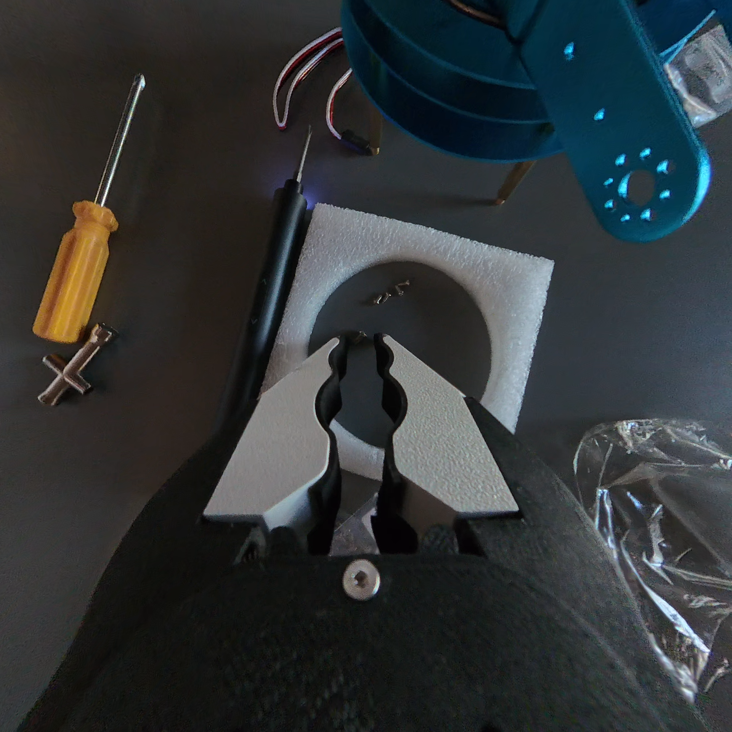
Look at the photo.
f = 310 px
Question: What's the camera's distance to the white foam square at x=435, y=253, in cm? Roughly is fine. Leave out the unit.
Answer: 15

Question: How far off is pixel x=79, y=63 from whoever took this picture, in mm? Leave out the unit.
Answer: 169

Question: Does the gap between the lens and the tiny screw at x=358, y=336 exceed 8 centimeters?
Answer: yes

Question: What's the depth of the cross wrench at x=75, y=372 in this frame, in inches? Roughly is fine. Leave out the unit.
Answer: 6

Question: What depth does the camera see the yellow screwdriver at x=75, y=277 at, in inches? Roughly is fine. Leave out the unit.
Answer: 6

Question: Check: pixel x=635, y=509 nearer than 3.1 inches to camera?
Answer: no

